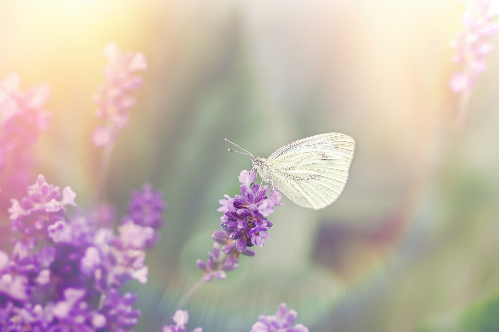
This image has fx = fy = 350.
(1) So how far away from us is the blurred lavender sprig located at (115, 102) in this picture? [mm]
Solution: 90
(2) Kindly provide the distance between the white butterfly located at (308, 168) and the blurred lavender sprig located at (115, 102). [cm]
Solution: 5.6
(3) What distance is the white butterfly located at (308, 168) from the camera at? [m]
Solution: 0.103
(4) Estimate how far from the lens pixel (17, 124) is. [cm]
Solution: 7.8
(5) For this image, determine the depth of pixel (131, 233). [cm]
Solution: 7.0
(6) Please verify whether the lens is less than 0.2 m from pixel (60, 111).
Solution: Yes
